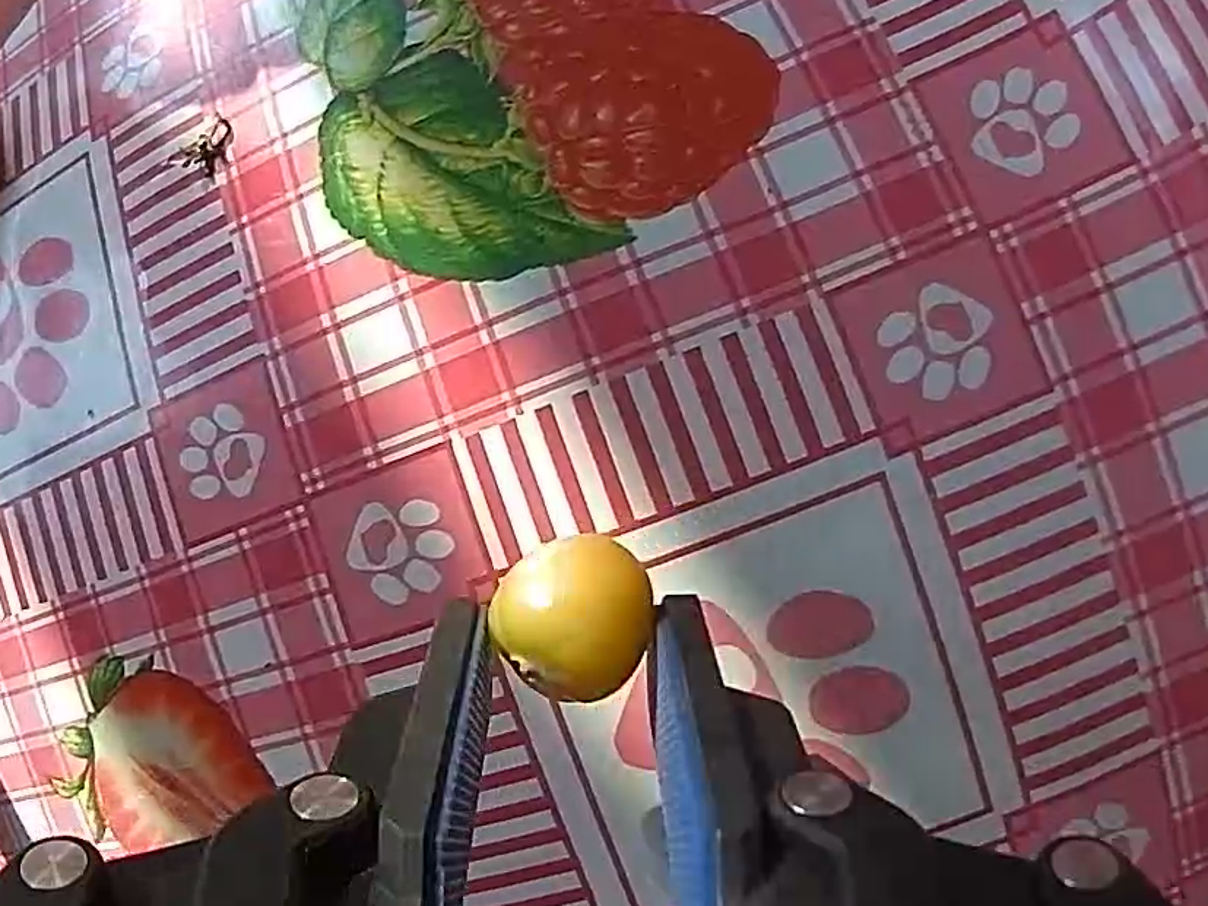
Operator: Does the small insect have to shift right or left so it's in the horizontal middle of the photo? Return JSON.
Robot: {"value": "right"}
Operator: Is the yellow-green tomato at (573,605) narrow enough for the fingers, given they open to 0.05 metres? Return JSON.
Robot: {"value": true}
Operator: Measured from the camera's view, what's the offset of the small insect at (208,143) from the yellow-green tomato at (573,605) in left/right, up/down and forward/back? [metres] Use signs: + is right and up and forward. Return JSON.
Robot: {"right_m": -0.072, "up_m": 0.076, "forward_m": 0.054}
